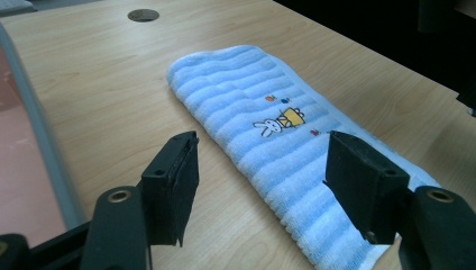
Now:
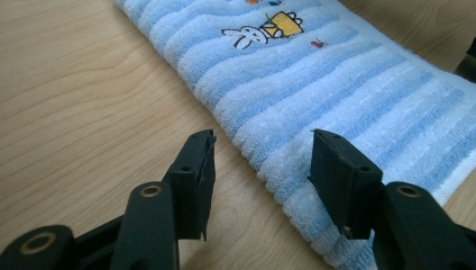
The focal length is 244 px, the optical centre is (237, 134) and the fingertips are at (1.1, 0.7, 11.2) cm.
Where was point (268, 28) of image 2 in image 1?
[282, 120]
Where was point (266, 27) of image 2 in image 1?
[280, 119]
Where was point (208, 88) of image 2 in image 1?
[248, 164]
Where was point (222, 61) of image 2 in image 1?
[255, 146]
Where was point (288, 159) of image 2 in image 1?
[300, 210]
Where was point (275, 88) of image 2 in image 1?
[289, 165]
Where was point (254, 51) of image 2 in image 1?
[274, 138]
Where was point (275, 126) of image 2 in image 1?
[291, 190]
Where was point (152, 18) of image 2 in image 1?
[206, 113]
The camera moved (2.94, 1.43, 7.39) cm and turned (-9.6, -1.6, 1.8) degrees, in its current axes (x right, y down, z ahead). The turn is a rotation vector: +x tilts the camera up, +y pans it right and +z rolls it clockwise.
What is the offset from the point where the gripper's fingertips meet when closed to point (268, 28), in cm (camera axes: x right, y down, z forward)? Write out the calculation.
Same point in image 1: (282, 120)
Lens distortion: small
Without the rotation = (282, 120) rotated by (9.6, 1.6, -1.8) degrees = (289, 76)
Parallax in y = 76 - 28 = 48 px
Pixels from centre = 76 - 134 = -58 px
Depth = (focal length * move down - pixels from centre * move ahead) / parallax = (244 * 1.43 - (-58) * 7.39) / 48 = (348.92 - (-428.62)) / 48 = 777.54 / 48 = 16.2 cm
Right of the camera = (x - centre x) * depth / focal length = (268 - 237) * 16.2 / 244 = 2.1 cm
Down from the camera = (y - centre y) * depth / focal length = (28 - 134) * 16.2 / 244 = -7.0 cm
From the fingertips = (right, down, depth) - fingertips = (2.1, -7.0, 16.2) - (1.1, 0.7, 11.2) = (1.0, -7.7, 5.0) cm
Is that point where the fingertips would close? no
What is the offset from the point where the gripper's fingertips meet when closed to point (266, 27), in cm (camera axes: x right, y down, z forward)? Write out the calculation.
Same point in image 1: (280, 119)
Lens distortion: small
Without the rotation = (280, 119) rotated by (9.6, 1.6, -1.8) degrees = (287, 75)
Parallax in y = 75 - 27 = 48 px
Pixels from centre = 75 - 134 = -59 px
Depth = (focal length * move down - pixels from centre * move ahead) / parallax = (244 * 1.43 - (-59) * 7.39) / 48 = (348.92 - (-436.01)) / 48 = 784.93 / 48 = 16.4 cm
Right of the camera = (x - centre x) * depth / focal length = (266 - 237) * 16.4 / 244 = 1.9 cm
Down from the camera = (y - centre y) * depth / focal length = (27 - 134) * 16.4 / 244 = -7.2 cm
From the fingertips = (right, down, depth) - fingertips = (1.9, -7.2, 16.4) - (1.1, 0.7, 11.2) = (0.8, -7.9, 5.2) cm
Is that point where the fingertips would close? no
